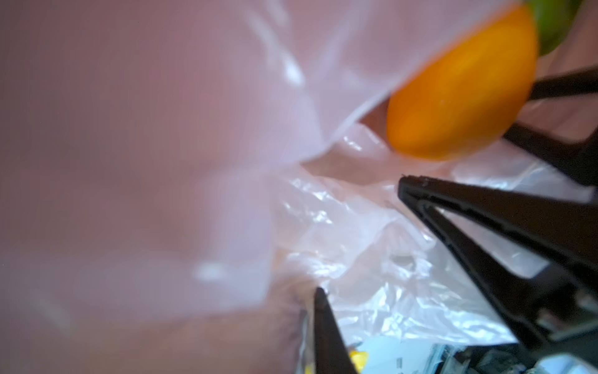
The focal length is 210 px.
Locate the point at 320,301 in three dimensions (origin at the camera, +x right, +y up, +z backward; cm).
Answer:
(0.8, -4.5, -8.4)

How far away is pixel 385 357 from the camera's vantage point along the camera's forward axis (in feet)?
1.057

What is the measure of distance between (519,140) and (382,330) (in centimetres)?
14.8

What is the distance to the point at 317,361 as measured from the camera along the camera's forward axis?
2.46 inches

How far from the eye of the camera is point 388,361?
0.334 meters

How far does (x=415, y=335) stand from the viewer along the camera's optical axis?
0.157 meters

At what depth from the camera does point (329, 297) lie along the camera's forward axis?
135 mm

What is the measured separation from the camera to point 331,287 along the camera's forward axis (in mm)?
136

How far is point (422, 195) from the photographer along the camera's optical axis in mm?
116

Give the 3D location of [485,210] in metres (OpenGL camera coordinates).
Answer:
(0.081, -0.012, -0.092)

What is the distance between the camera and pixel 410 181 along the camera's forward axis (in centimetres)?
12.0

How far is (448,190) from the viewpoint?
10.5cm

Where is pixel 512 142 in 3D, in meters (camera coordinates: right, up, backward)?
(0.138, 0.024, -0.136)
